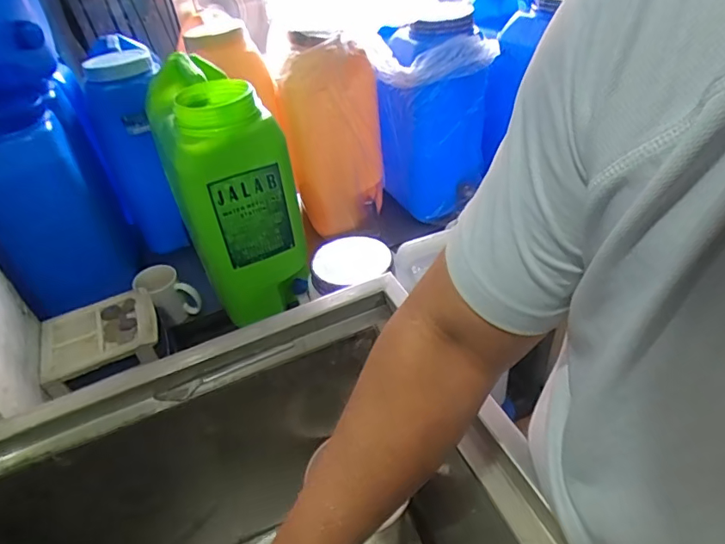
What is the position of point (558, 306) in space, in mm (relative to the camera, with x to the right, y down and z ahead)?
(122, 22, 304)

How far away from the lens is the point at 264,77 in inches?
40.54

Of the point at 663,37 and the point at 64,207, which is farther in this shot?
the point at 64,207

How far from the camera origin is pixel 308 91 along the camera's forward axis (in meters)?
0.91

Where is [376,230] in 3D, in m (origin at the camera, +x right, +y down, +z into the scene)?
(0.032, -0.096, 1.126)

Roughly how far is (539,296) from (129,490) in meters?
0.87

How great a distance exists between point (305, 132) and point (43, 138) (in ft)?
1.51

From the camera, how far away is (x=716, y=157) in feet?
0.63

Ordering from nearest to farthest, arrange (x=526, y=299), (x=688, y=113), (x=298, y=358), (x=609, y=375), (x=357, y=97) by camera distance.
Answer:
(x=688, y=113), (x=609, y=375), (x=526, y=299), (x=298, y=358), (x=357, y=97)

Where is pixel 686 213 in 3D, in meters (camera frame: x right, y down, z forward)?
(0.135, -0.024, 0.205)

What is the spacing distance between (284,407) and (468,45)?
736mm

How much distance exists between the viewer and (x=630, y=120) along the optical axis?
0.696ft

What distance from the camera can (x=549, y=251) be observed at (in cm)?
27.6

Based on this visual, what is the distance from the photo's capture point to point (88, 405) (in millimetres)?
540

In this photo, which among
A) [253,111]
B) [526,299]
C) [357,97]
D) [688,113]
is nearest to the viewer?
[688,113]

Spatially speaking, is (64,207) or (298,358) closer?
(298,358)

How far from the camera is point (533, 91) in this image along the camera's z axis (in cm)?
26.1

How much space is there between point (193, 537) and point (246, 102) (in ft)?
2.25

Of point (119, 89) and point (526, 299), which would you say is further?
point (119, 89)

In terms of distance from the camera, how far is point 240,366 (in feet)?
1.91

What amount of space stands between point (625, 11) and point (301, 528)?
0.35 m

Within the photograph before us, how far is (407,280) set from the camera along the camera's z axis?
0.76m

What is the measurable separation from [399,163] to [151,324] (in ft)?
1.88
